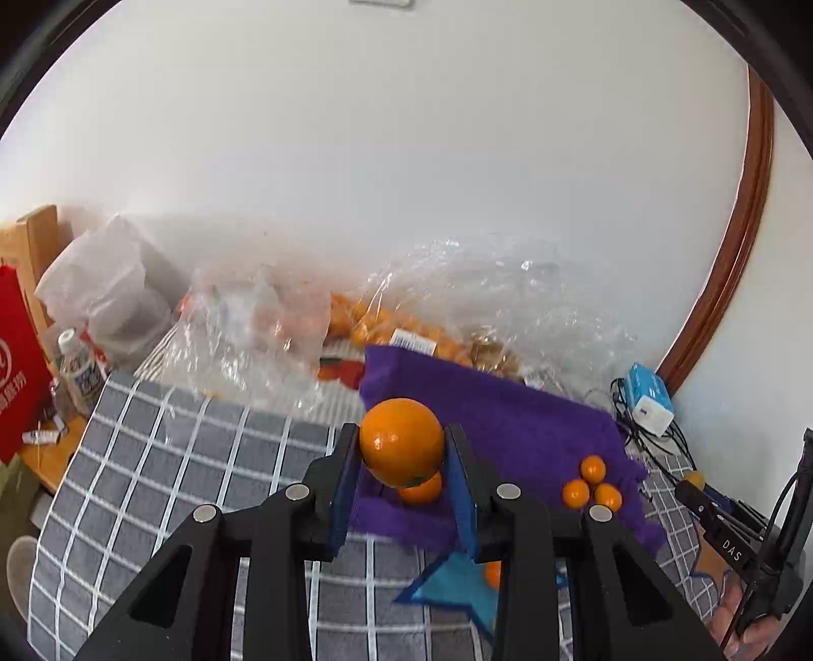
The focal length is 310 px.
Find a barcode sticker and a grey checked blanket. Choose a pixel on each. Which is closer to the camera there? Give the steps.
Barcode sticker: at (414, 339), depth ≈ 39.1 cm
Grey checked blanket: at (168, 458), depth ≈ 20.4 cm
Comparison: 20.4 < 39.1
Closer to the camera: grey checked blanket
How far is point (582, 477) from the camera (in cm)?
30.7
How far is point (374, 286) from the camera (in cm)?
39.9
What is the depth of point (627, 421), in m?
0.43
